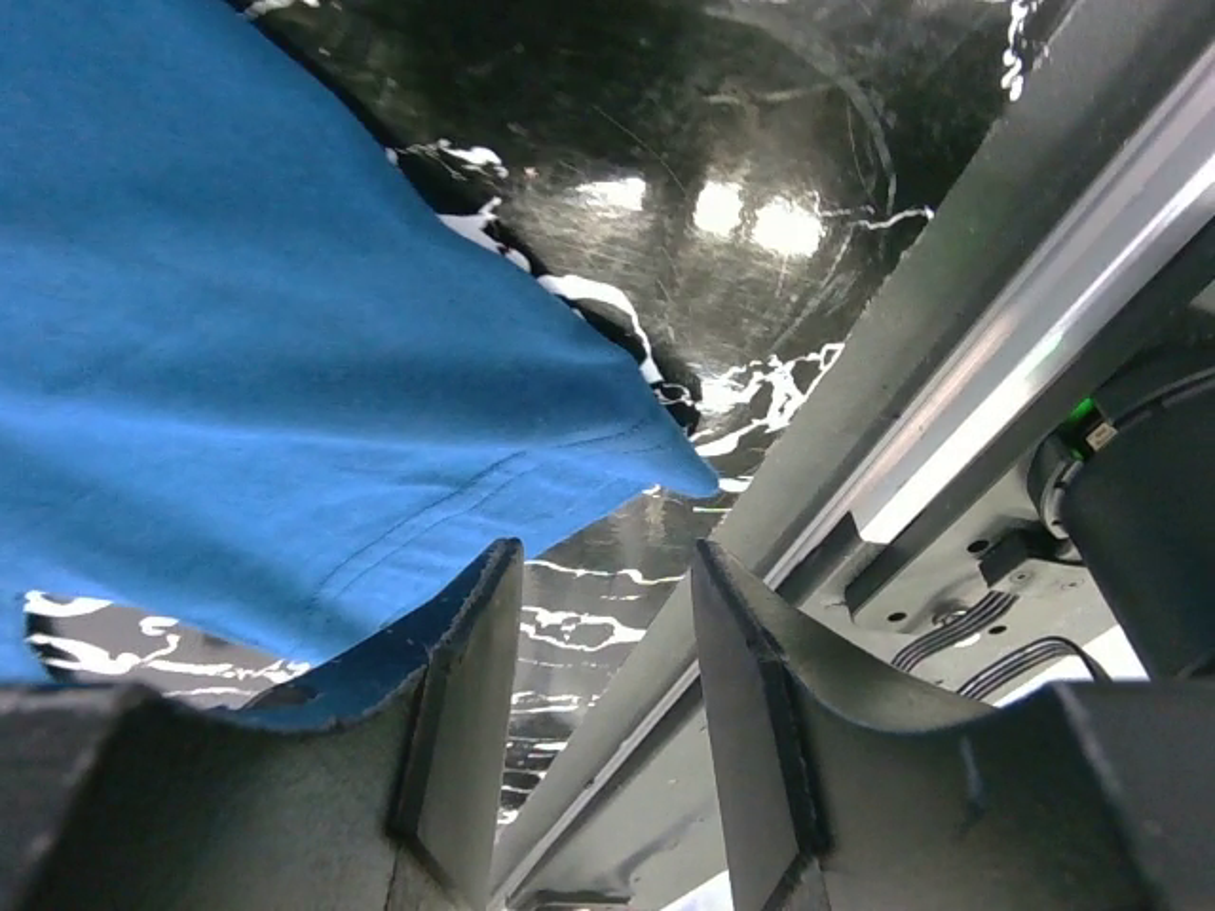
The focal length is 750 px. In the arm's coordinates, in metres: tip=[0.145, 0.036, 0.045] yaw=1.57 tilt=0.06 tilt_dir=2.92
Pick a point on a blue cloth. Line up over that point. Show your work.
Blue cloth: pixel (285, 397)
Where the gripper would land: (605, 439)
Offset right in the picture ≈ -0.073 m
Offset up in the picture ≈ 0.010 m
Picture right, in the arm's axes = (cos(yaw), sin(yaw)) = (cos(1.57), sin(1.57)) = (0.001, 1.000)
Picture up, in the arm's axes = (-sin(yaw), cos(yaw)) = (-1.000, 0.001)
Move = offset right × picture right + offset up × picture up = -0.073 × (0.001, 1.000) + 0.010 × (-1.000, 0.001) = (-0.010, -0.073) m
New position = tip + move = (0.145, 0.036) + (-0.010, -0.073) = (0.135, -0.037) m
Distance to move = √((-0.010)² + (-0.073)²) = 0.074 m
Lined up before moving (within 0.02 m)? 0.074 ≥ 0.02, so no
